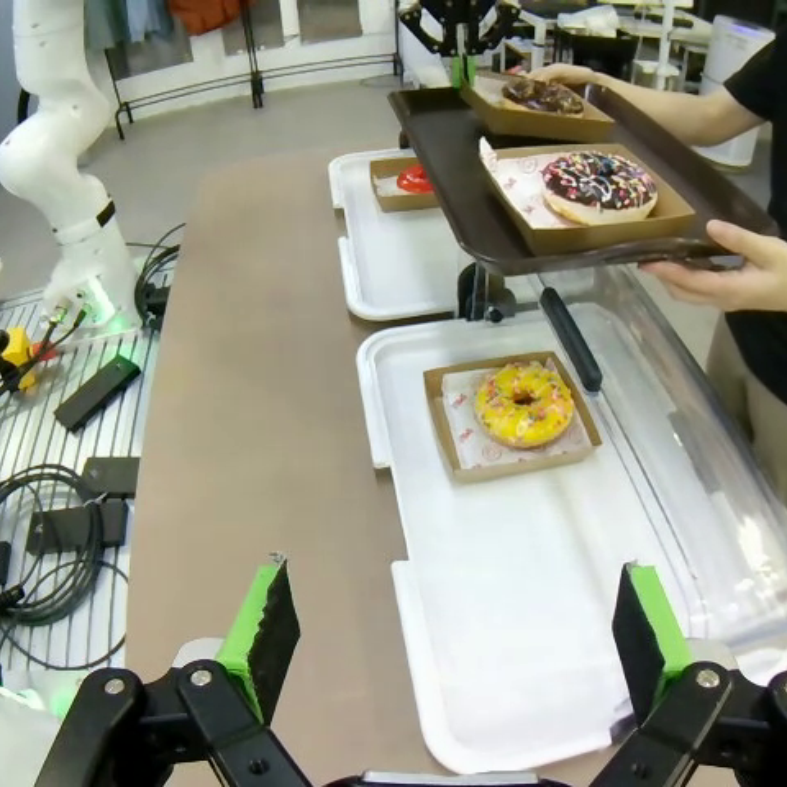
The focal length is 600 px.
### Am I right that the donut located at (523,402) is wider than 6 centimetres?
yes

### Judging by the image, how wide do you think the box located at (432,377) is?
14.9 centimetres

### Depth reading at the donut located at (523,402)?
56.9 centimetres

